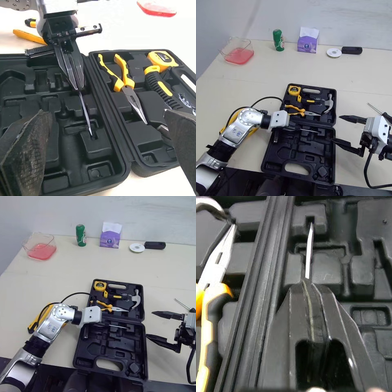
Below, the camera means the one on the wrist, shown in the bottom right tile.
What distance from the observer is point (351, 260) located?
11.6 centimetres

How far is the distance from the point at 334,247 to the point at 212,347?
11.8cm

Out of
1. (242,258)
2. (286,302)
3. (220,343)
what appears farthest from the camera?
(242,258)

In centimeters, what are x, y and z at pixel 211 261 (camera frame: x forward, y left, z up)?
(12.7, 6.4, 2.5)

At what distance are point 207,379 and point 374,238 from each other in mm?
145

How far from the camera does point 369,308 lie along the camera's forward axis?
10.8 centimetres

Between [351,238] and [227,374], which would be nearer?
[227,374]

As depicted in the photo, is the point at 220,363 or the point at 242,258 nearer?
the point at 220,363

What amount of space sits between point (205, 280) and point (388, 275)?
132 mm

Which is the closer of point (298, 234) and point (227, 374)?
point (227, 374)

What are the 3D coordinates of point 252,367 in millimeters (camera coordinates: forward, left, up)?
(84, 22, -38)

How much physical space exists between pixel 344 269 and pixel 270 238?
6.3 centimetres

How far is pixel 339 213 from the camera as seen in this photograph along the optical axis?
0.511ft

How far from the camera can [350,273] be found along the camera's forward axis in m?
0.111

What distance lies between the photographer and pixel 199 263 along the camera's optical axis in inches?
4.98

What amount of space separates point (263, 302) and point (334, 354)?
0.189ft

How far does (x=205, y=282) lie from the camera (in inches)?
4.62

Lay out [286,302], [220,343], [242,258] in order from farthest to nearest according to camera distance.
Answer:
[242,258] → [220,343] → [286,302]

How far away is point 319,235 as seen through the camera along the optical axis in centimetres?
14.0

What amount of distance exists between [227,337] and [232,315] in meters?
0.014

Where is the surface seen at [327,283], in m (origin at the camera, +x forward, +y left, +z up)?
(0.107, -0.022, 0.007)

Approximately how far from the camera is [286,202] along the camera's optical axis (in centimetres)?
14.8

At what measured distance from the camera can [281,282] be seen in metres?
0.108
